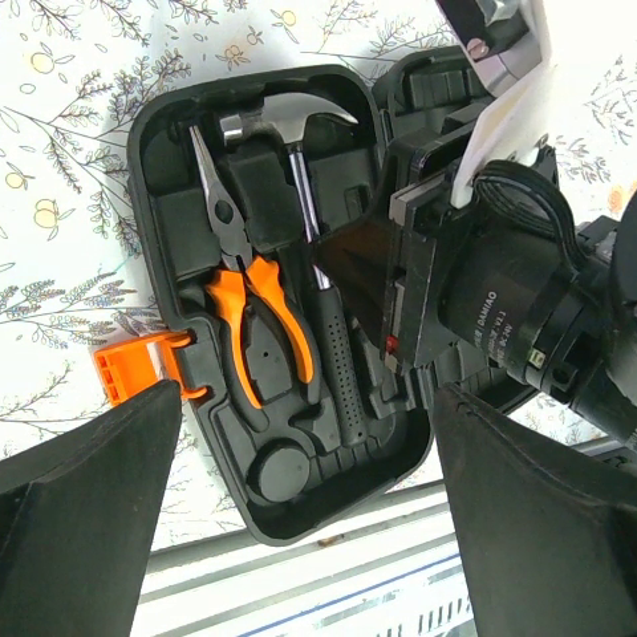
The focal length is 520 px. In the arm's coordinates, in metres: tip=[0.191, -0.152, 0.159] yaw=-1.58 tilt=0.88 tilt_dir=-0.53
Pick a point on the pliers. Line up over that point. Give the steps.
Pliers: at (251, 271)
Going straight down, the gripper lands at: (178, 331)
Gap right in the picture ~ 0.040 m
Gap up in the picture ~ 0.029 m
Picture right, in the arm's axes = (cos(yaw), sin(yaw)) = (cos(-1.58), sin(-1.58)) = (-0.009, -1.000)
Picture up, in the arm's axes = (-sin(yaw), cos(yaw)) = (1.000, -0.009)
Move = gap right * picture right + gap up * picture up = 0.040 * (-0.009, -1.000) + 0.029 * (1.000, -0.009) = (0.029, -0.040) m
Target = tip + move = (0.191, -0.152) + (0.029, -0.040) = (0.220, -0.192) m
Distance to move = sqrt(0.029**2 + (-0.040)**2) = 0.049 m
Lined up before moving (within 0.02 m)? 0.049 >= 0.02, so no
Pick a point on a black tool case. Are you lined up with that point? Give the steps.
Black tool case: at (292, 477)
Going straight down, the gripper lands at: (178, 331)
Gap right in the picture ~ 0.068 m
Gap up in the picture ~ -0.093 m
Picture right, in the arm's axes = (cos(yaw), sin(yaw)) = (cos(-1.58), sin(-1.58)) = (-0.009, -1.000)
Picture up, in the arm's axes = (-sin(yaw), cos(yaw)) = (1.000, -0.009)
Move = gap right * picture right + gap up * picture up = 0.068 * (-0.009, -1.000) + (-0.093) * (1.000, -0.009) = (-0.094, -0.067) m
Target = tip + move = (0.191, -0.152) + (-0.094, -0.067) = (0.097, -0.219) m
Distance to move = sqrt((-0.094)**2 + (-0.067)**2) = 0.115 m
Lined up (within 0.02 m)? 0.115 >= 0.02, so no
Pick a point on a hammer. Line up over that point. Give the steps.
Hammer: at (283, 116)
Going straight down, the gripper lands at: (178, 331)
Gap right in the picture ~ 0.057 m
Gap up in the picture ~ 0.109 m
Picture right, in the arm's axes = (cos(yaw), sin(yaw)) = (cos(-1.58), sin(-1.58)) = (-0.009, -1.000)
Picture up, in the arm's axes = (-sin(yaw), cos(yaw)) = (1.000, -0.009)
Move = gap right * picture right + gap up * picture up = 0.057 * (-0.009, -1.000) + 0.109 * (1.000, -0.009) = (0.108, -0.058) m
Target = tip + move = (0.191, -0.152) + (0.108, -0.058) = (0.299, -0.210) m
Distance to move = sqrt(0.108**2 + (-0.058)**2) = 0.123 m
Lined up before moving (within 0.02 m)? 0.123 >= 0.02, so no
